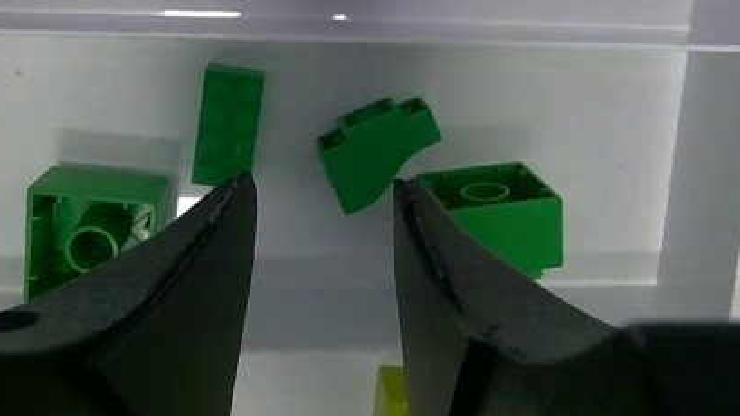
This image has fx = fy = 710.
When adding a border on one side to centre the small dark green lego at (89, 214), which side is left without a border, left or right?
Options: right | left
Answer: right
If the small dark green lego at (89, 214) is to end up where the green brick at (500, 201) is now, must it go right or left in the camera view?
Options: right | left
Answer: right
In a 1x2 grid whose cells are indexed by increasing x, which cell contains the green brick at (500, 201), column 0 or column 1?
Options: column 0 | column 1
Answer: column 1
